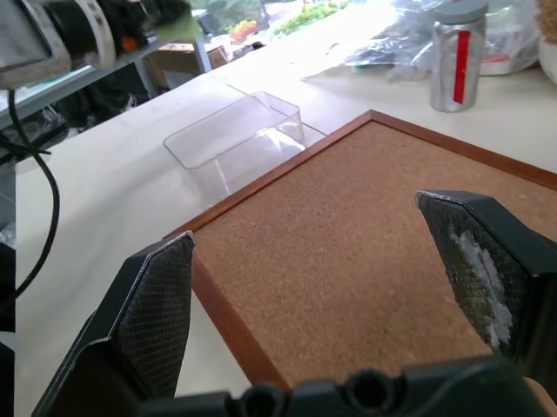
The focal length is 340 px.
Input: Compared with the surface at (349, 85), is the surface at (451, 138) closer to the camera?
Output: Yes
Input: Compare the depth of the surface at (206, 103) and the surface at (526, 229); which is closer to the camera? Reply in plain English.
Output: Going with the surface at (526, 229).
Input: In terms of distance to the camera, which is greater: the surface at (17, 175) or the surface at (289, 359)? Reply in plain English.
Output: The farther one is the surface at (17, 175).
